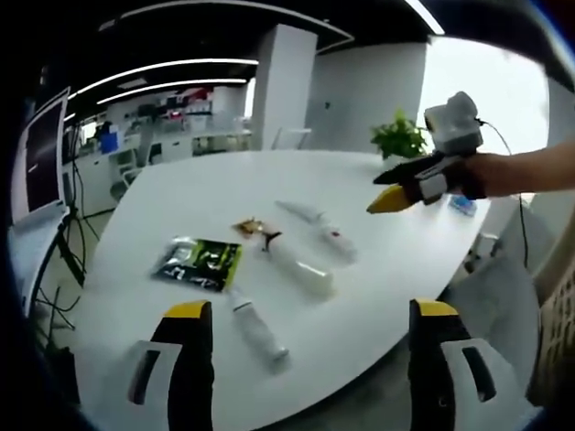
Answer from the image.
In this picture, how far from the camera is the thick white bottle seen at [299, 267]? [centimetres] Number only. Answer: 31.4
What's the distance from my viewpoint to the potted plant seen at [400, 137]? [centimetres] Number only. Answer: 89.6
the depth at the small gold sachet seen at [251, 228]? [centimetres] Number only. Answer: 43.0
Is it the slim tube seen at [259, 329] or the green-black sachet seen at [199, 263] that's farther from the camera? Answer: green-black sachet
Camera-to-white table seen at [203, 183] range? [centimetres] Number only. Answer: 65.7
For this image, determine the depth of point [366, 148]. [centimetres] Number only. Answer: 265.6
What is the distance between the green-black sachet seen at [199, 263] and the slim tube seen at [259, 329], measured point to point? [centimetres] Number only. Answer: 18.0
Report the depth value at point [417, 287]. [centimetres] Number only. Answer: 28.5
